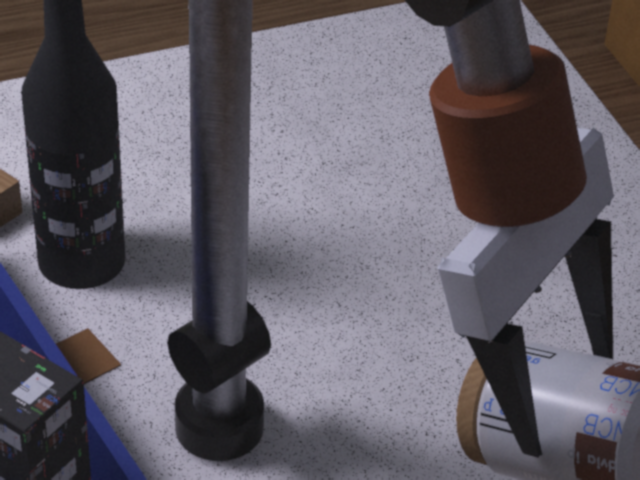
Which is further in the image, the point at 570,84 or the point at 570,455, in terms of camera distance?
the point at 570,84

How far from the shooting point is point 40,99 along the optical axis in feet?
4.57

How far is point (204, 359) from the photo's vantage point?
51.44 inches

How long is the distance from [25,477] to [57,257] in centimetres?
35.0

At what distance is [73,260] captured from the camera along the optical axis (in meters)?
1.50

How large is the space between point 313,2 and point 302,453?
2.01 metres

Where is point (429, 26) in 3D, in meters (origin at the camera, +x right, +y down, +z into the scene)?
(0.112, -0.218, 1.818)

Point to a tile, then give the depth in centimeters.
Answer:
[87, 355], 145.9 centimeters

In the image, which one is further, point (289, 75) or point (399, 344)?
point (289, 75)

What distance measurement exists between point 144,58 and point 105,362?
1.361ft

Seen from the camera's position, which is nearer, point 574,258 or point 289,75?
point 574,258

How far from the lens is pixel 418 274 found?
154.8 cm

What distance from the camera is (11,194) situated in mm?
1562

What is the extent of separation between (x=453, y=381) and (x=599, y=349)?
39.7cm

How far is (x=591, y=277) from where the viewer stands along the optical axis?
1037 millimetres

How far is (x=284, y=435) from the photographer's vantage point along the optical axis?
1407mm

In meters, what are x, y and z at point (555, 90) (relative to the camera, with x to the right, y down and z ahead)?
(0.120, -0.076, 0.907)

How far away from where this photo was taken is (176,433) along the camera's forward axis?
139.4cm
